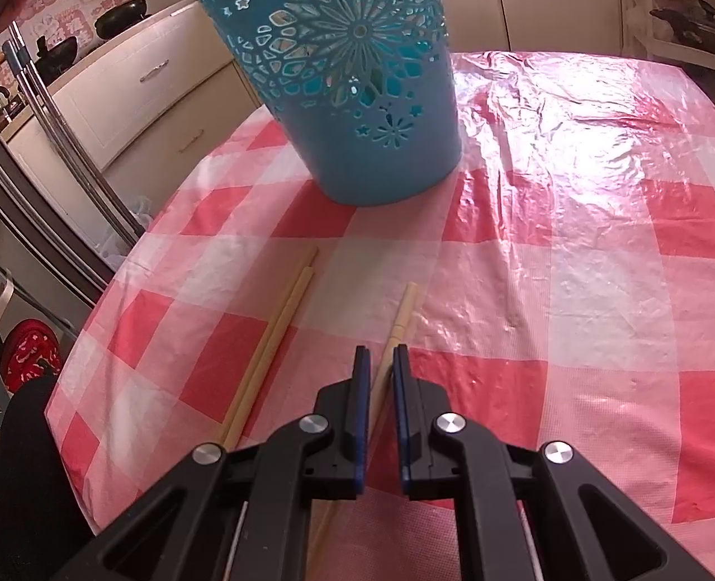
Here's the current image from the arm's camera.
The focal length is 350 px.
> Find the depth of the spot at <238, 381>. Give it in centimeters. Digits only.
15.4
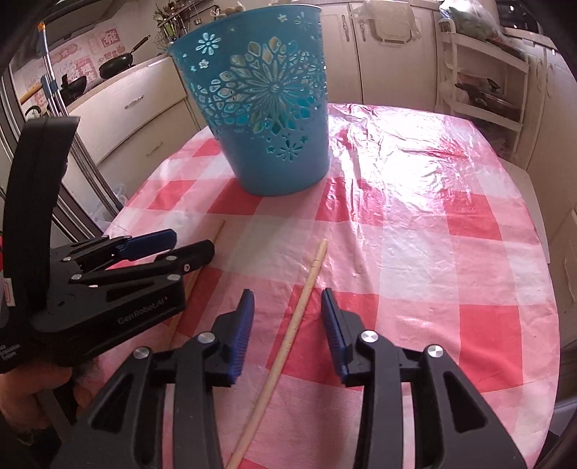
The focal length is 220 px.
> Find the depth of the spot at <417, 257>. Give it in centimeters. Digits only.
13.2
